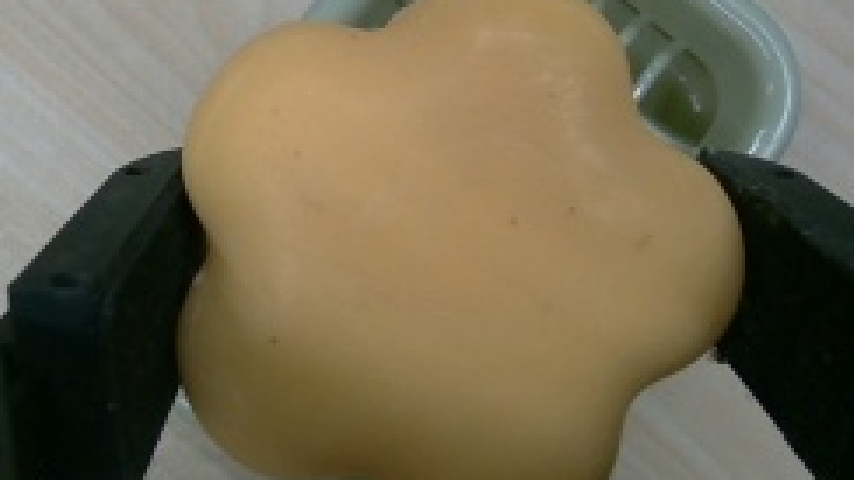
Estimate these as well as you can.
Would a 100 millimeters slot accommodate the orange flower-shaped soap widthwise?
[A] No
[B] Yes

[B]

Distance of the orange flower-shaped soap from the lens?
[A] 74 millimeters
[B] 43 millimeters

[A]

